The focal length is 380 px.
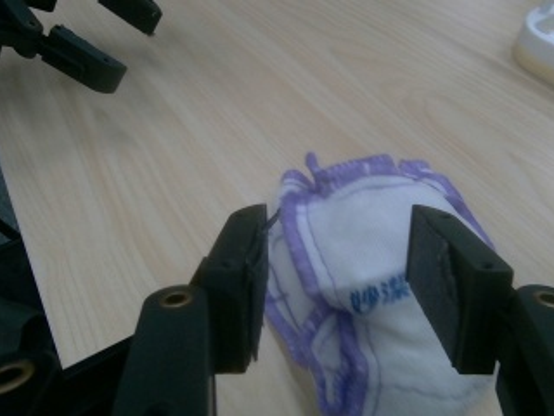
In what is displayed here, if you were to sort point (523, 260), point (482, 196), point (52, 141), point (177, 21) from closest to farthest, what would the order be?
point (523, 260)
point (482, 196)
point (52, 141)
point (177, 21)

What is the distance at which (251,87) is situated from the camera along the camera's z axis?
272 millimetres

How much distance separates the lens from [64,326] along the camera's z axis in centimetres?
17.6

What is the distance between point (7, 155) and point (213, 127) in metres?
0.13

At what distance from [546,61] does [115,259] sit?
0.31 m

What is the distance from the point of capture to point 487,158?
217 mm

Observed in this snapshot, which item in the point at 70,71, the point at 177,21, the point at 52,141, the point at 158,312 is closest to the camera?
the point at 158,312

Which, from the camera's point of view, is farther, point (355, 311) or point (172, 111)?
point (172, 111)

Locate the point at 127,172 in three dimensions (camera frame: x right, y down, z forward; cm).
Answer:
(-8.8, -2.1, 22.9)

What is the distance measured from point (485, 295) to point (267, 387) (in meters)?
0.11

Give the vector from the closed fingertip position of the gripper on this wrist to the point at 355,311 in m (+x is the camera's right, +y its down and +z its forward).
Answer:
(0.009, 0.027, 0.009)

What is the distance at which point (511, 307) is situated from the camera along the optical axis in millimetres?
65

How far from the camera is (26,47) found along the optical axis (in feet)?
0.71

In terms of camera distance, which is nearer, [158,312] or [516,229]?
[158,312]

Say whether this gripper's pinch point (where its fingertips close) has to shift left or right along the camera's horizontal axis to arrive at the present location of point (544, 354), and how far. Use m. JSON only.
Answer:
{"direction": "right", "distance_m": 0.022}

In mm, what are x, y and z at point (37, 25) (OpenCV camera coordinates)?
(-129, -99, 212)

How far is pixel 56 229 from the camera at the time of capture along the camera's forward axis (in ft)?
0.68

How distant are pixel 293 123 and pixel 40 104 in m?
0.18

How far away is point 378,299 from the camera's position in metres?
0.12

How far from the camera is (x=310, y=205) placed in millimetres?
140

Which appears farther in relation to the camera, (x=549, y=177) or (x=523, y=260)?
(x=549, y=177)

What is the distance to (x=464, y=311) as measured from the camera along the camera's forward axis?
0.227 ft

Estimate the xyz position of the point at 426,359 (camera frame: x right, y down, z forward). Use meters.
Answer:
(0.049, 0.049, 0.118)

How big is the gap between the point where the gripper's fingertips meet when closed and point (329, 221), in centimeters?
2.3

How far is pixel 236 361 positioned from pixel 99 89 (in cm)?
21.6

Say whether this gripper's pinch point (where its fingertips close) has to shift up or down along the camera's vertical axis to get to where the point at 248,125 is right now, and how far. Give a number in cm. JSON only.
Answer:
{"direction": "up", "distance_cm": 6.0}
